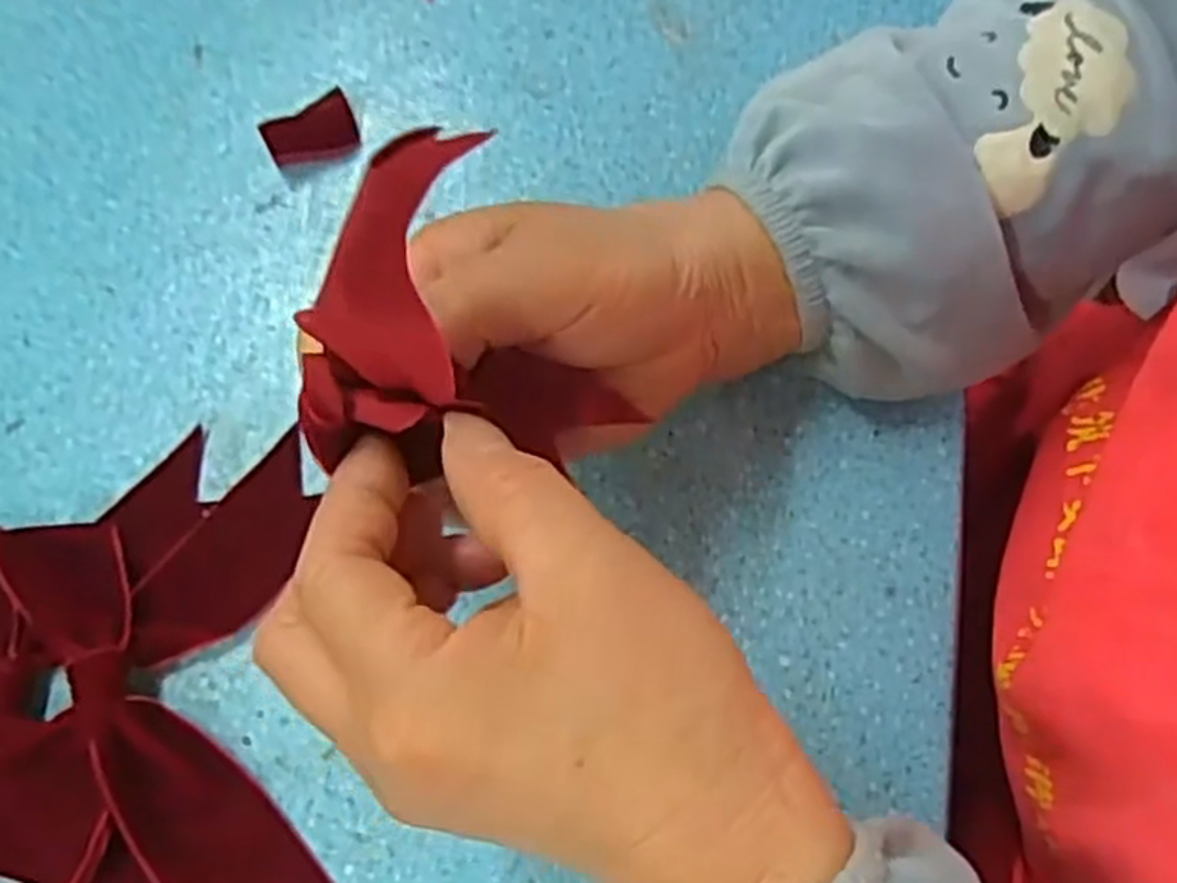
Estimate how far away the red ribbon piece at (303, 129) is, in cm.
38.0
